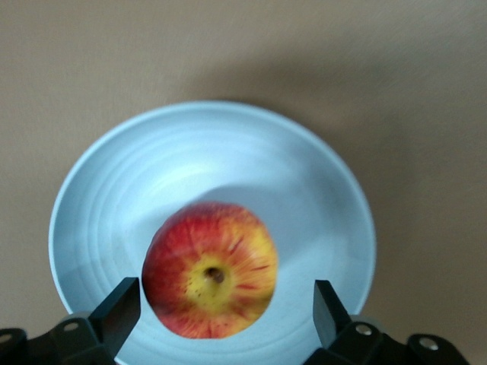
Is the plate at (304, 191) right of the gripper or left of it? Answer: Right
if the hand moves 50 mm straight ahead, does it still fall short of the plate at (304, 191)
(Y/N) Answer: N
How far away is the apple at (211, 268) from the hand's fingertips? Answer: 32 mm
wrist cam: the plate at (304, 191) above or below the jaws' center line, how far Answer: Up: 57 mm
